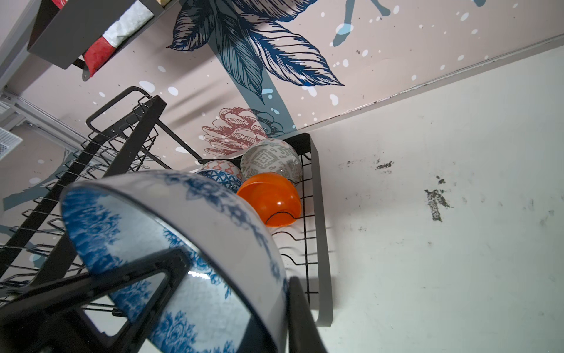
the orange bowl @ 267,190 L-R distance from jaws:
24 millimetres to the left.
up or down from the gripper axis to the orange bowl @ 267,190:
Down.
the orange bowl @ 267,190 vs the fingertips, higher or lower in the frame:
Higher.
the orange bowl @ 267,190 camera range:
328 millimetres.
